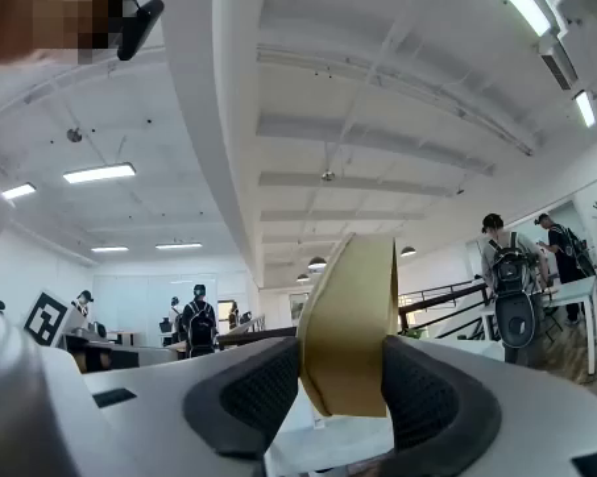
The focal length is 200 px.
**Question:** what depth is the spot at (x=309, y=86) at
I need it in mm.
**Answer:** The camera is 2220 millimeters from the spot at (x=309, y=86).

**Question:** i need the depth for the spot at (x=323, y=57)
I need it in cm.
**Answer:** 167.1 centimeters or so.

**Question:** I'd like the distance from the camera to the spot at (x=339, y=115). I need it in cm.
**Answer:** It's 265.1 centimeters away.

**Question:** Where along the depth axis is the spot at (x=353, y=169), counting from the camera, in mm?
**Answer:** Roughly 4020 millimeters from the viewpoint.

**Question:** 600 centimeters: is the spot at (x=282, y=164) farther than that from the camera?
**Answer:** nope

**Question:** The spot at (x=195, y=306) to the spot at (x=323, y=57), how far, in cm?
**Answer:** approx 324.5 centimeters

